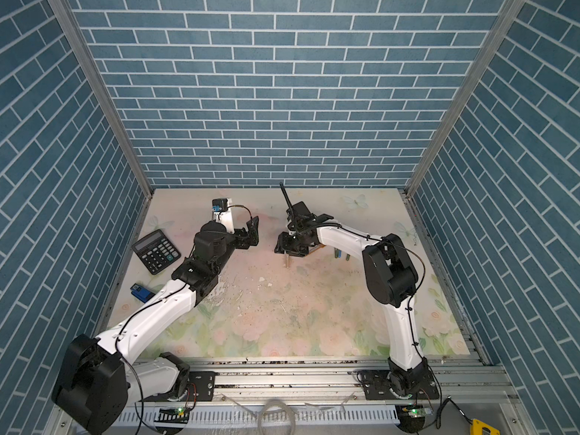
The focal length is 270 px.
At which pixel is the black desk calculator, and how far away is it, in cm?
(158, 254), 100.4 cm
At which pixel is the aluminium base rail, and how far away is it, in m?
(277, 393), 0.747 m
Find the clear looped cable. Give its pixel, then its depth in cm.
(275, 400), 75.1 cm
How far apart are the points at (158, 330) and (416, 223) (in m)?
1.087
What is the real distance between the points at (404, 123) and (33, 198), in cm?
116.0
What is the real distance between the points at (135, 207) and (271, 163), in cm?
61.2
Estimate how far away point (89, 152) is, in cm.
86.6
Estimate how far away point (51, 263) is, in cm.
71.1
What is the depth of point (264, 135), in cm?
105.3
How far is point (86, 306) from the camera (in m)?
0.851
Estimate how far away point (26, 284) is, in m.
0.635
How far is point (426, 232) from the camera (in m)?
1.161
